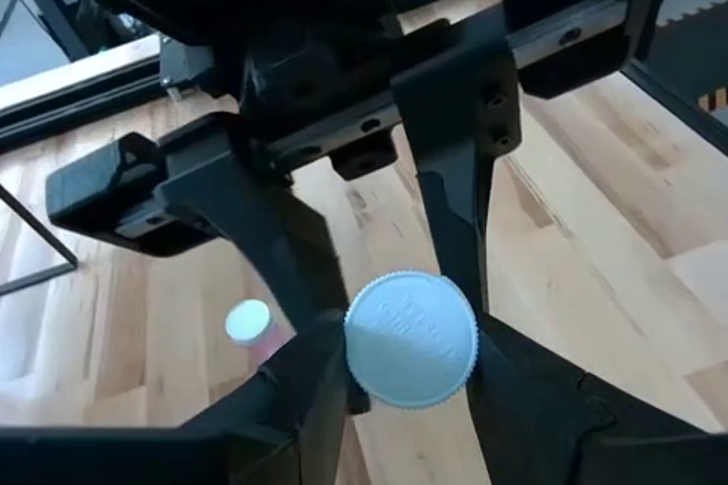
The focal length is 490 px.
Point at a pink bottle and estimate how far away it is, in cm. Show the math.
Pixel: (252, 328)
Edge pixels: (236, 343), (272, 318)
Apparent size = √((272 − 236)² + (343 − 318)²) = 44 px
Actual size ≈ 2.4 cm
Distance = focal length × actual size / apparent size = 490 × 2.4 / 44 = 26.7 cm
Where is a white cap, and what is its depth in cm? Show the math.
Pixel: (411, 319)
Edge pixels: (411, 272), (411, 407)
Apparent size = 407 − 272 = 135 px
Actual size ≈ 2.5 cm
Distance = focal length × actual size / apparent size = 490 × 2.5 / 135 = 9.1 cm
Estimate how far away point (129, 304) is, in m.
0.387
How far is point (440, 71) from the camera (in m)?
0.136
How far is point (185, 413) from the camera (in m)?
0.316
